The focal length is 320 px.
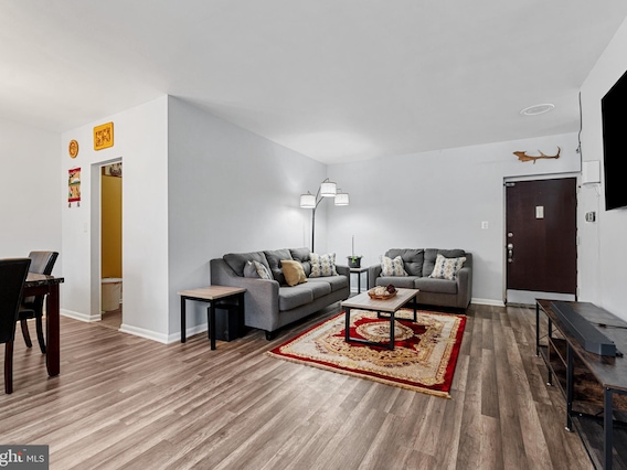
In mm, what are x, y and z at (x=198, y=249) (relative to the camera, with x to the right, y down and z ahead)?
(-1318, 172, 3706)

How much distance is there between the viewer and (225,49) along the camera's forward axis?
2.51m

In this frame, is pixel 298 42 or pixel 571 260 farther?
pixel 571 260

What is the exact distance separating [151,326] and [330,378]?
2174 millimetres

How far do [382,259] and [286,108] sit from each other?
286 cm

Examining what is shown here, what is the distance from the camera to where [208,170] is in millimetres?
3840

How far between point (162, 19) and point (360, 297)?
295cm

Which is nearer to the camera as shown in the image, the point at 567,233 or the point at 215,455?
the point at 215,455

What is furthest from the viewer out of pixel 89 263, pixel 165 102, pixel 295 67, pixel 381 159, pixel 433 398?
pixel 381 159

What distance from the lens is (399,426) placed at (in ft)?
6.04

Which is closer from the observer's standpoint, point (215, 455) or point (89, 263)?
point (215, 455)

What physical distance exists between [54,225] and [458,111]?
5662 mm

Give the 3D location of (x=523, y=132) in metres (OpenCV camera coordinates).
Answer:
(3.00, -1.45, 4.40)

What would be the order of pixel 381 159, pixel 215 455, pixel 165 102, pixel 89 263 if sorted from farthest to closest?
pixel 381 159 > pixel 89 263 > pixel 165 102 > pixel 215 455

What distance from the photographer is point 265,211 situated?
4.80 m

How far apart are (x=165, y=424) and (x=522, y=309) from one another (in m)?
4.80

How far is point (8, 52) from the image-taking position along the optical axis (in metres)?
2.60

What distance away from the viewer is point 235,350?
3.13 metres

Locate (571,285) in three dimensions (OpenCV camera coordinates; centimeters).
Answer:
(380, 74, 452)

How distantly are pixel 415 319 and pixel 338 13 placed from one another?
3283 millimetres

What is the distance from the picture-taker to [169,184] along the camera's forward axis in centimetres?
339

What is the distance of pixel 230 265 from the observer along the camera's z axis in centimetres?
384

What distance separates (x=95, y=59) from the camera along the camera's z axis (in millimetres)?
2685
